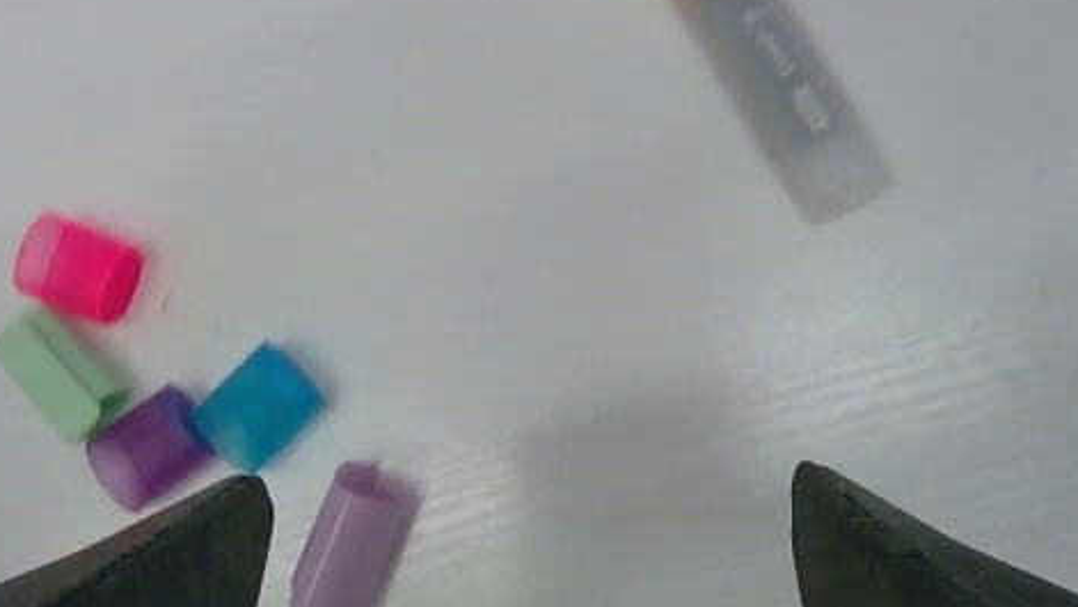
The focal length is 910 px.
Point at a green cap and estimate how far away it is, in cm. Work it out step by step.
Pixel: (67, 381)
Edge pixels: (9, 324), (108, 423)
Size in the image = √((108 − 9)² + (423 − 324)²) = 140 px
Actual size ≈ 4.2 cm
Depth = focal length × actual size ÷ size in the image = 910 × 4.2 ÷ 140 = 27.3 cm
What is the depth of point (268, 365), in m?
0.257
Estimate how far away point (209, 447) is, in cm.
26.4
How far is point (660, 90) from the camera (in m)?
0.258
